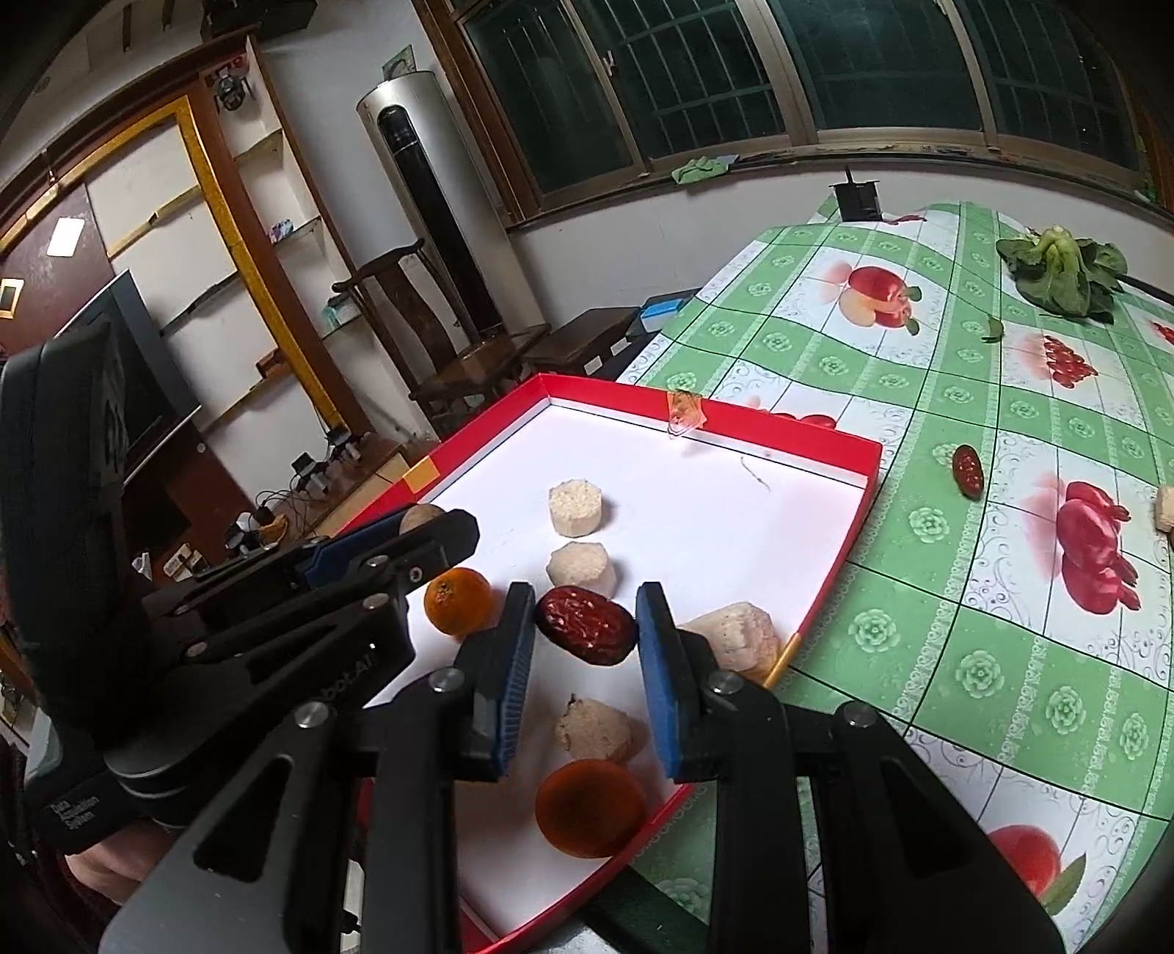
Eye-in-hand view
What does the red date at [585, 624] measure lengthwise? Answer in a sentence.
My estimate is 2.6 centimeters.

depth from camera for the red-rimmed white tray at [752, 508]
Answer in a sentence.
It's roughly 21.1 centimeters from the lens.

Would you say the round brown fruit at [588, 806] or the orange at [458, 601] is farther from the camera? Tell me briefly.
Probably the orange.

